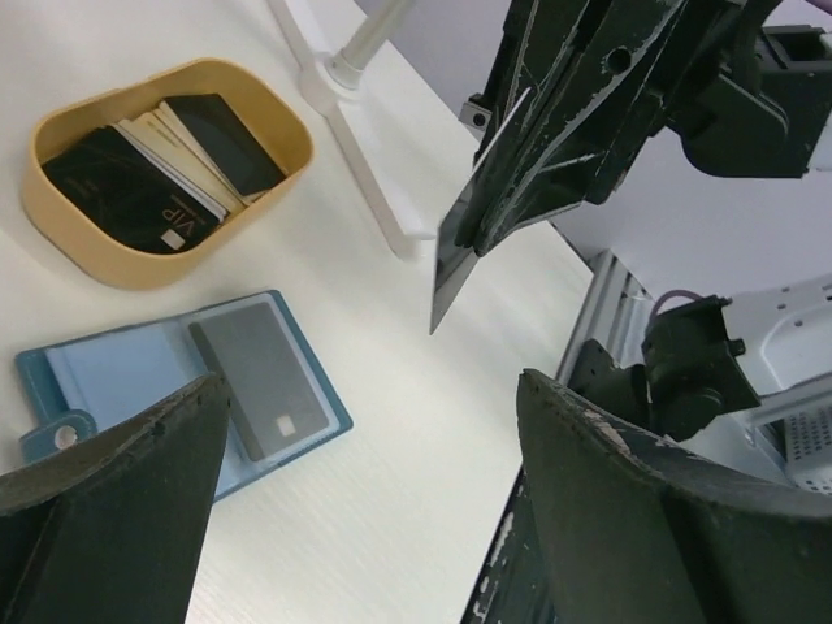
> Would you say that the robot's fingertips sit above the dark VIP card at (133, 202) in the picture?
nope
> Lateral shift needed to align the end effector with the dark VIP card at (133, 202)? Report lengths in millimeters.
134 mm left
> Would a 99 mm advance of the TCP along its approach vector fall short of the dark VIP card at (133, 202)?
yep
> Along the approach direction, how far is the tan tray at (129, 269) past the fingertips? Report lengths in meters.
0.119 m
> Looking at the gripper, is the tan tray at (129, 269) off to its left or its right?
left
